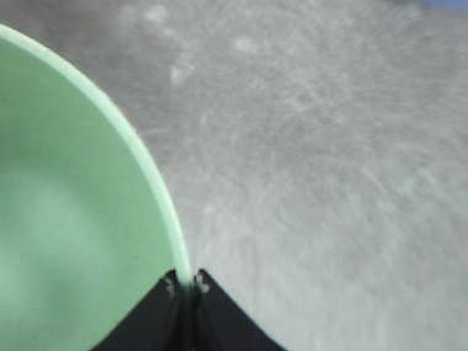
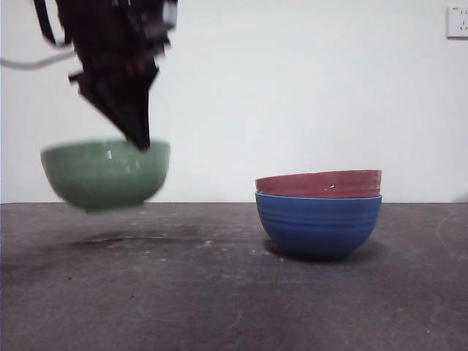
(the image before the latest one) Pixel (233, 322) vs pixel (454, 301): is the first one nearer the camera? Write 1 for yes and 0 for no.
1

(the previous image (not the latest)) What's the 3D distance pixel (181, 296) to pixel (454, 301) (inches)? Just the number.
7.7

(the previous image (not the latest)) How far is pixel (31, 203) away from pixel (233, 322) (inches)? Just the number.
3.7

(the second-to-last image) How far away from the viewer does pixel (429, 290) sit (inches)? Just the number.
10.7

